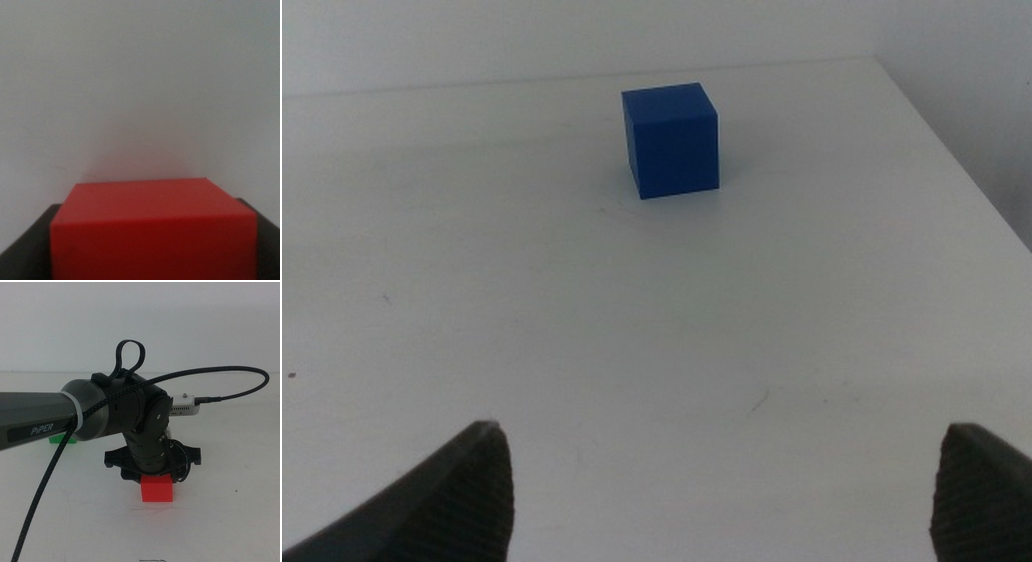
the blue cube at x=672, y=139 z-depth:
42.5 cm
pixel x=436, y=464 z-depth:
9.9 cm
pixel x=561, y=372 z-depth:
32.8 cm
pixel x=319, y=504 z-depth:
27.8 cm
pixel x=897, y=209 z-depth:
41.7 cm
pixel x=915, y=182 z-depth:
44.2 cm
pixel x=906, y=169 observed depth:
45.6 cm
